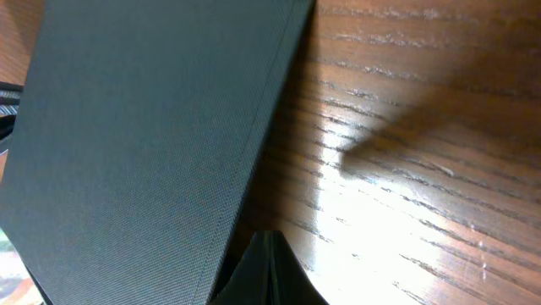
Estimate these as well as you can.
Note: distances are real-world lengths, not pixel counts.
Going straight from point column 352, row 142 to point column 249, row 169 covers 39 millimetres.
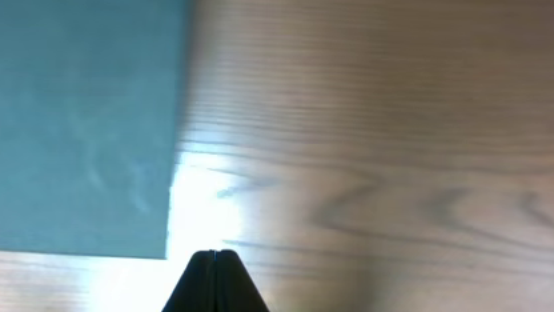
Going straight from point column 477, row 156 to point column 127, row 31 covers 288 millimetres.
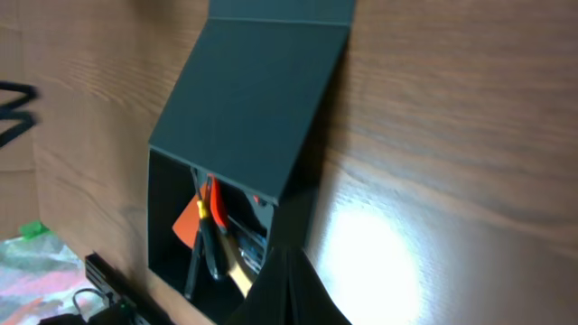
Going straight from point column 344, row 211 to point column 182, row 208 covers 242 millimetres.
